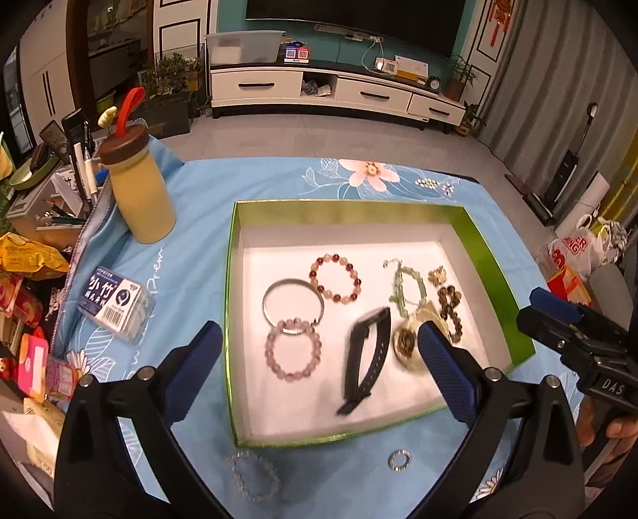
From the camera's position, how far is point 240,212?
0.753 feet

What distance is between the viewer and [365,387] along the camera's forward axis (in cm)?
19.1

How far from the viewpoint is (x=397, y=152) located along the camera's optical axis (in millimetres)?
1444

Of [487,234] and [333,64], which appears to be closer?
[487,234]

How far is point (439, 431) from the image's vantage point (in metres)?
0.176

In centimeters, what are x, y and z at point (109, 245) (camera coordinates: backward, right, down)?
(-21.5, -25.3, -0.9)

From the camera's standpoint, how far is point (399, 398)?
197 millimetres

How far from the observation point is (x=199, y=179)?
0.341 meters

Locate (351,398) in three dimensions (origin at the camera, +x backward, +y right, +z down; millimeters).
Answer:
(-185, 28, 126)

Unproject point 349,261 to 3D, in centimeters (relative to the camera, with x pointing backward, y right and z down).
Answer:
(-28.7, 3.5, 0.9)

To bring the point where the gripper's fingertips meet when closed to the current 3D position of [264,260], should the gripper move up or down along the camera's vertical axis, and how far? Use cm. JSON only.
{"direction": "up", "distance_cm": 2.7}

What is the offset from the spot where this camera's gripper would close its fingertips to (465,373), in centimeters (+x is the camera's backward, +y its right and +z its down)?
(6.4, 5.1, 0.7)

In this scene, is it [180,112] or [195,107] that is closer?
[180,112]

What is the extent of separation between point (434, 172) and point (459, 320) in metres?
0.335

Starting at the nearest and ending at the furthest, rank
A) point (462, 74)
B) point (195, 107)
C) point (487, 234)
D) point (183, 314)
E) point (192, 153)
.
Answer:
point (183, 314) < point (487, 234) < point (192, 153) < point (195, 107) < point (462, 74)

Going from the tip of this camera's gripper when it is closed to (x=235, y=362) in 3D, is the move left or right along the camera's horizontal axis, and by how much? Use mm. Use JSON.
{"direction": "left", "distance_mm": 60}

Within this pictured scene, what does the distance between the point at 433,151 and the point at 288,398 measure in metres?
1.870

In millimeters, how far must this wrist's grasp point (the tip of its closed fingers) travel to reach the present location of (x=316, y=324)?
110

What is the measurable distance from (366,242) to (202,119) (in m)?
1.689

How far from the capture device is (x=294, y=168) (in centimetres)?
38.2

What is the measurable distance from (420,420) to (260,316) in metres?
0.193

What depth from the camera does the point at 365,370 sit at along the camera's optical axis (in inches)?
8.24

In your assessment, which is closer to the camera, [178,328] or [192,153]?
[178,328]

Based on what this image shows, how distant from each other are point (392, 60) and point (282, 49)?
0.912 metres

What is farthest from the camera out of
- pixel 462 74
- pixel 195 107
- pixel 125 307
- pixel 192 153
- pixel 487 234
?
pixel 462 74

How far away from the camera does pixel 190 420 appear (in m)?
0.157

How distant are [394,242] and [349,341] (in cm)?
14.9
